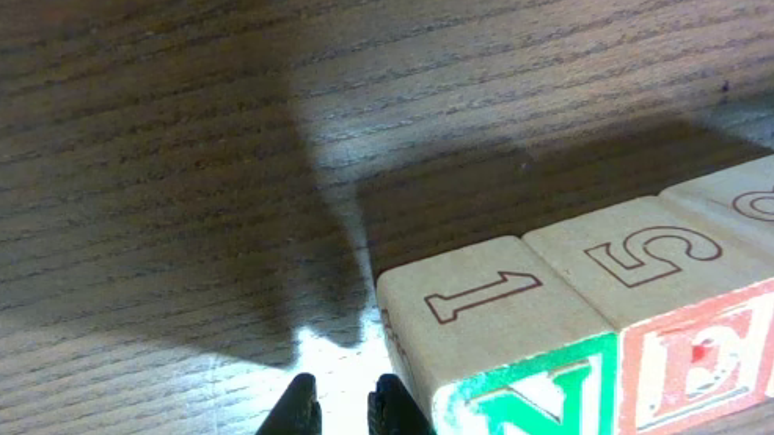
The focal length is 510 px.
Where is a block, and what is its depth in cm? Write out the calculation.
Location: (503, 346)
Opposite edges: (413, 393), (609, 325)
Span in the image = sqrt((609 - 413)^2 + (393 - 325)^2) = 207 px
Actual span ≈ 3.1 cm
Distance from the camera = focal length * actual span / span in the image = 510 * 3.1 / 207 = 7.6 cm
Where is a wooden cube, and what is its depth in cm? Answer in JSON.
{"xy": [768, 200], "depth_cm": 9.2}
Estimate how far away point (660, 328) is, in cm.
7.6
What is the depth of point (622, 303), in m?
0.078
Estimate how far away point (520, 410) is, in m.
0.076
